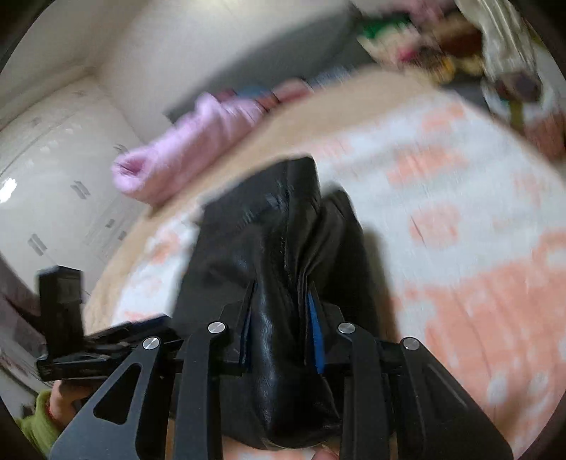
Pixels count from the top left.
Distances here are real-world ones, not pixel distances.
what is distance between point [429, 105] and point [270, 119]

Approximately 95.3 cm.

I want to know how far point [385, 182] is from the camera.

Approximately 29.7 cm.

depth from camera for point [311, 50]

Approximately 125.7 cm.

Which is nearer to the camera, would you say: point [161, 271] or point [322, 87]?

Point [161, 271].

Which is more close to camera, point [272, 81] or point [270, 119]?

Point [270, 119].

